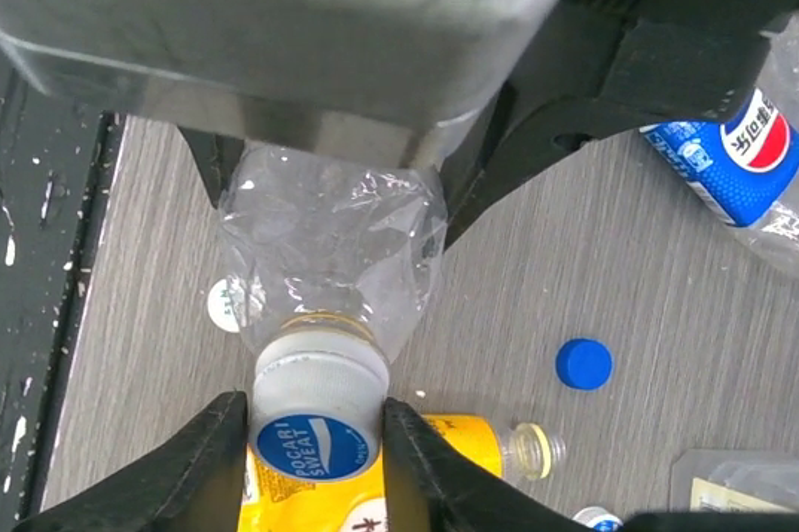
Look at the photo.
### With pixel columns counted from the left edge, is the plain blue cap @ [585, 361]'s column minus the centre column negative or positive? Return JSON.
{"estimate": "positive"}

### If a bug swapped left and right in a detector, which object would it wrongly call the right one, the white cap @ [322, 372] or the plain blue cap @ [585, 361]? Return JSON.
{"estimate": "the white cap"}

